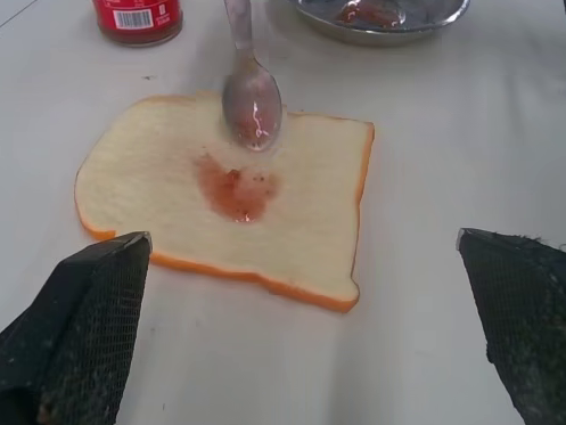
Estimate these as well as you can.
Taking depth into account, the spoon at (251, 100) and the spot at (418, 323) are 13.2 cm apart.
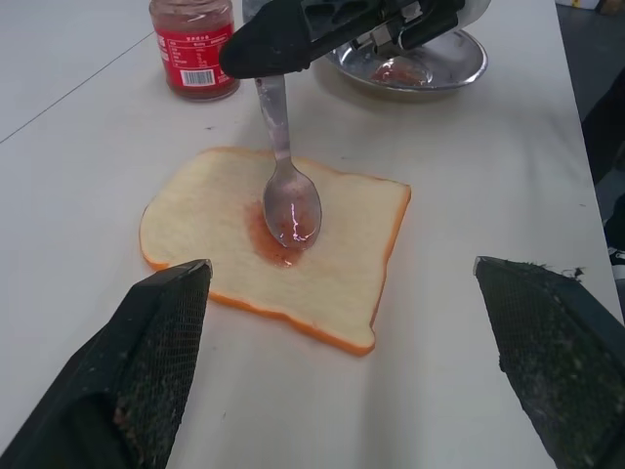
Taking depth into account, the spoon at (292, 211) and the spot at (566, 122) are 26.0 cm apart.
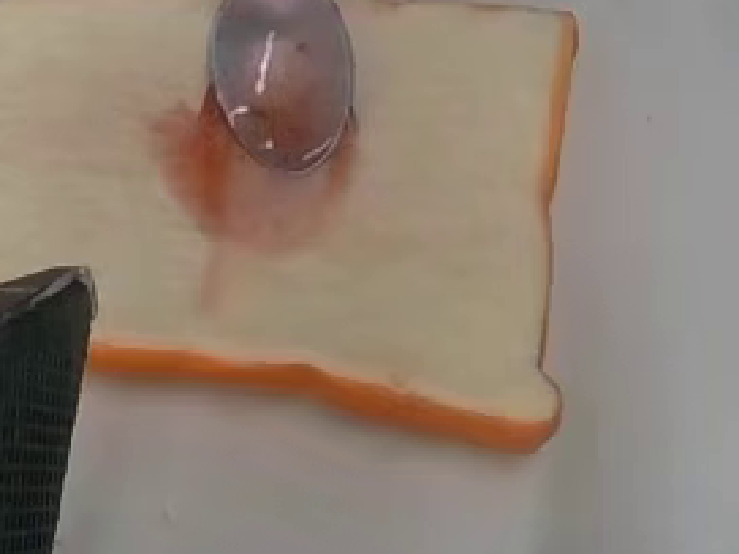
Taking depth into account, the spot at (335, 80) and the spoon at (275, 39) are 1.5 cm apart.
